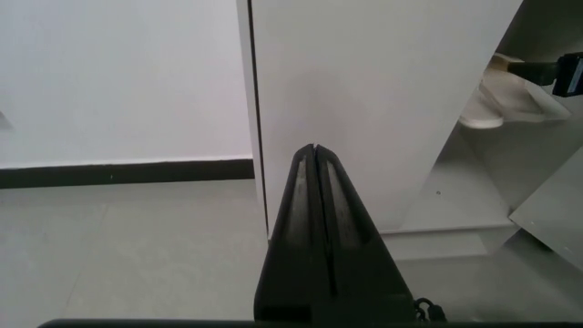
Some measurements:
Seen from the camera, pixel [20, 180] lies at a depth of 27.6 inches.
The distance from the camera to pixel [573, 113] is 17.4 inches.
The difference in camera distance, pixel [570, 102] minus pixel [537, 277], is -8.0 inches.
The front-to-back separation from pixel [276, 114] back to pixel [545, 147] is 6.7 inches.
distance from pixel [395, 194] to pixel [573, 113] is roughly 11.7 inches
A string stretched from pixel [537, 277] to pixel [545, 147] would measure 13.3 inches.
